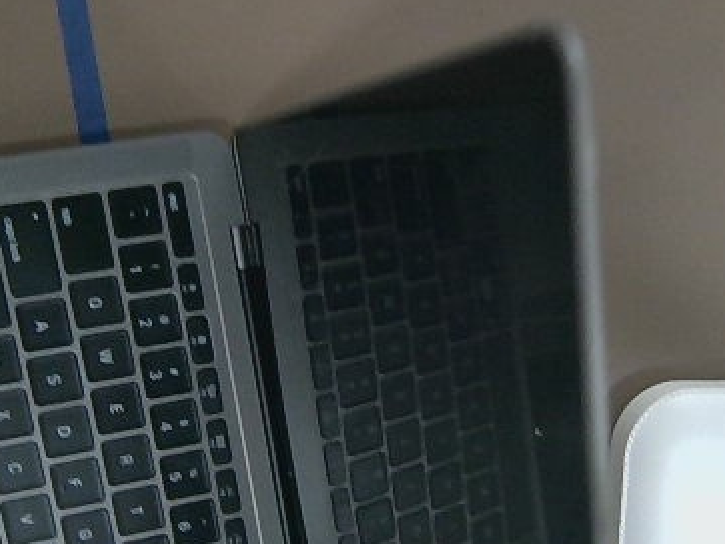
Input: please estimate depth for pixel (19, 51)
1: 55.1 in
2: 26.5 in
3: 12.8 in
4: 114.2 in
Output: 3
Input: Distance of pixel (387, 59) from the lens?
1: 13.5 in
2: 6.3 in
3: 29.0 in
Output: 1
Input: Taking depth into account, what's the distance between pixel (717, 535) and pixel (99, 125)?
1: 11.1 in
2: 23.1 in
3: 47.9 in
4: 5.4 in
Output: 1
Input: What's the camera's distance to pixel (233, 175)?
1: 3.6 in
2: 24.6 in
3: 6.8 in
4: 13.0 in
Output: 4
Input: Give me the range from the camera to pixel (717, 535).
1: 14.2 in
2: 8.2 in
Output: 1
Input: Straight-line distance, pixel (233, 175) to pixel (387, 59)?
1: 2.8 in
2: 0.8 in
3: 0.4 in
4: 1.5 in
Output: 1
